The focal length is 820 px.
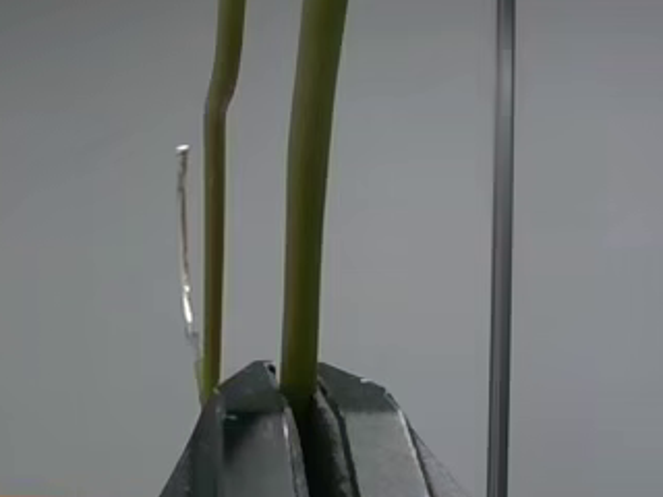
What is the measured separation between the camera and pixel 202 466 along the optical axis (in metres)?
0.072

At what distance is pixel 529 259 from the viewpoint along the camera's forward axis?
1.127 meters

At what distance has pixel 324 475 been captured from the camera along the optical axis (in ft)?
0.241

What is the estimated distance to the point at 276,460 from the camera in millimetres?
71

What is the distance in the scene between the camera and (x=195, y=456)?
0.243 feet

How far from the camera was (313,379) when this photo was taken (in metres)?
0.084
